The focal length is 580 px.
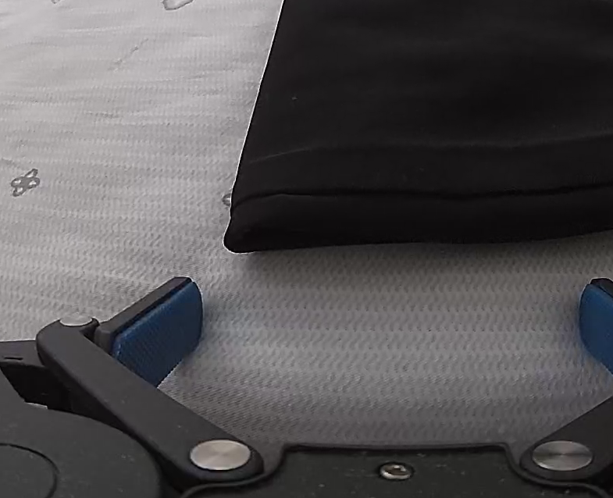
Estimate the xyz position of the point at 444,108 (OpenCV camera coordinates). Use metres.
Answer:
(0.042, -0.043, 0.170)

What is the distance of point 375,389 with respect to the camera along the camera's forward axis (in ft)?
0.450

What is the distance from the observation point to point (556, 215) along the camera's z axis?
148mm

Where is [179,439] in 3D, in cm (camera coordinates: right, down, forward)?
(-1.6, 2.4, 6.9)

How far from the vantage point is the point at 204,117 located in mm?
211

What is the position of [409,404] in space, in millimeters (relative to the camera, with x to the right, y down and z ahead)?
(23, 37, 133)

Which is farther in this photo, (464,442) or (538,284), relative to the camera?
(538,284)

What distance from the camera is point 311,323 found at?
150 millimetres

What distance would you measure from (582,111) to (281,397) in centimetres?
12.4

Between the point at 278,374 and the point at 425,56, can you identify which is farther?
the point at 425,56

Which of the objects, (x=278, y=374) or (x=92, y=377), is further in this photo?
(x=278, y=374)

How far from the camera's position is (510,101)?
0.556 ft

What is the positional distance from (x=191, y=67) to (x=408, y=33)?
3.69 inches

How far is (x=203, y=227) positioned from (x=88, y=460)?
117mm

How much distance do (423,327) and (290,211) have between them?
46mm

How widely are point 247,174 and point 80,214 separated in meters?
0.062

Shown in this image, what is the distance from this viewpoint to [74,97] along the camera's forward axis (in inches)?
9.00

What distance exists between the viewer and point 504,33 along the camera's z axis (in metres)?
0.187

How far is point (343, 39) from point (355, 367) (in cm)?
11.9

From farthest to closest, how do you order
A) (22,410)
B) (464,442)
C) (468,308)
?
(468,308) → (464,442) → (22,410)

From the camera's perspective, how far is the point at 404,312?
0.492 ft

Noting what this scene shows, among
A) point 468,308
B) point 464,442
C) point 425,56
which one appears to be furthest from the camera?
point 425,56

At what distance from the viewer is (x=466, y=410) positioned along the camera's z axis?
0.429 feet
